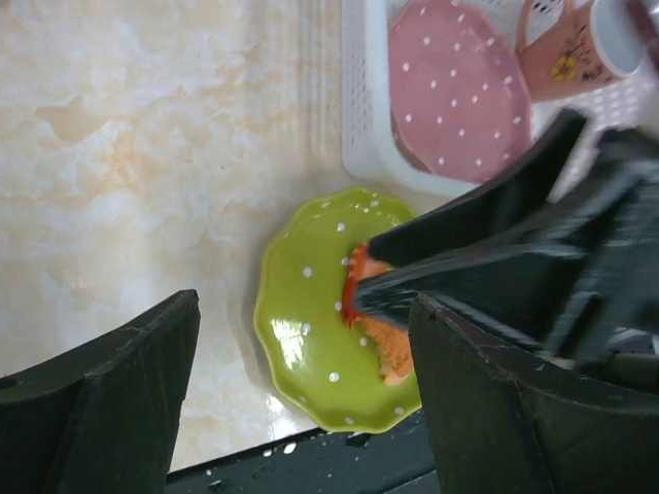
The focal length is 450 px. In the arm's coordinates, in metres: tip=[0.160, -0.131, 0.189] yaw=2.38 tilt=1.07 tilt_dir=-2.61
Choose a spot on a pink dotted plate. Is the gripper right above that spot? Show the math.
Pink dotted plate: at (460, 103)
Where the gripper would land: (182, 307)
Offset right in the image ~ 0.261 m
Offset up in the image ~ 0.202 m
Image right, in the arm's axes = (cos(yaw), sin(yaw)) = (cos(2.38), sin(2.38)) = (-0.724, 0.690)
Image up, in the arm's axes = (-sin(yaw), cos(yaw)) = (-0.690, -0.724)
Move = offset right * image right + offset up * image up = 0.261 * (-0.724, 0.690) + 0.202 * (-0.690, -0.724) = (-0.328, 0.034) m
New position = tip + move = (0.160, -0.131) + (-0.328, 0.034) = (-0.168, -0.097) m
Length of the move = sqrt((-0.328)**2 + 0.034**2) = 0.330 m
Lined up (within 0.02 m)? 0.330 >= 0.02, so no
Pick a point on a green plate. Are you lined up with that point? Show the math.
Green plate: at (323, 362)
Where the gripper would land: (182, 307)
Offset right in the image ~ 0.110 m
Offset up in the image ~ -0.043 m
Image right, in the arm's axes = (cos(yaw), sin(yaw)) = (cos(2.38), sin(2.38)) = (-0.724, 0.690)
Image up, in the arm's axes = (-sin(yaw), cos(yaw)) = (-0.690, -0.724)
Move = offset right * image right + offset up * image up = 0.110 * (-0.724, 0.690) + (-0.043) * (-0.690, -0.724) = (-0.050, 0.107) m
New position = tip + move = (0.160, -0.131) + (-0.050, 0.107) = (0.110, -0.024) m
Length of the move = sqrt((-0.050)**2 + 0.107**2) = 0.118 m
Lined up (within 0.02 m)? 0.118 >= 0.02, so no
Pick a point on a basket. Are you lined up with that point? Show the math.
Basket: at (375, 162)
Where the gripper would land: (182, 307)
Offset right in the image ~ 0.102 m
Offset up in the image ~ 0.094 m
Image right, in the arm's axes = (cos(yaw), sin(yaw)) = (cos(2.38), sin(2.38)) = (-0.724, 0.690)
Image up, in the arm's axes = (-sin(yaw), cos(yaw)) = (-0.690, -0.724)
Move = offset right * image right + offset up * image up = 0.102 * (-0.724, 0.690) + 0.094 * (-0.690, -0.724) = (-0.139, 0.002) m
New position = tip + move = (0.160, -0.131) + (-0.139, 0.002) = (0.021, -0.129) m
Length of the move = sqrt((-0.139)**2 + 0.002**2) = 0.139 m
Lined up (within 0.02 m)? 0.139 >= 0.02, so no
